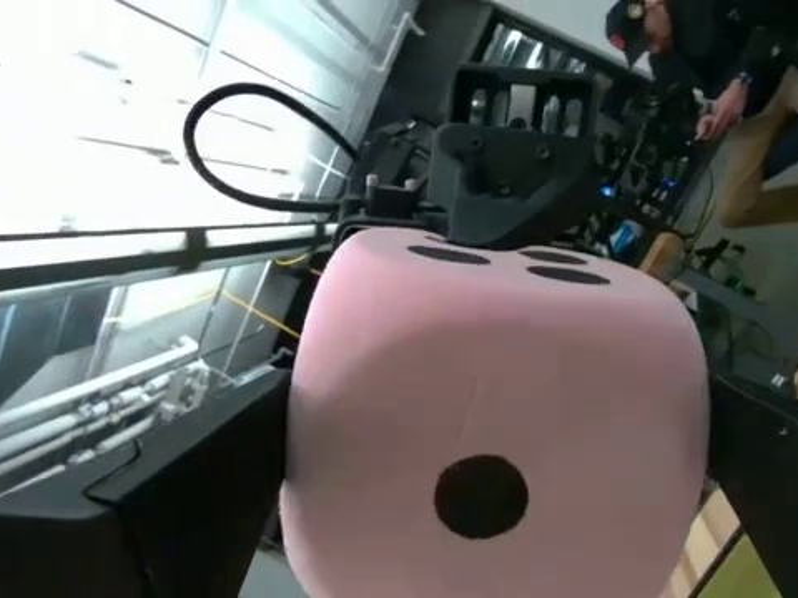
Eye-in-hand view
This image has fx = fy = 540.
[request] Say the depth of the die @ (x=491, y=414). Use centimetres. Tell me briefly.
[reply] The die @ (x=491, y=414) lies at roughly 9cm from the camera.
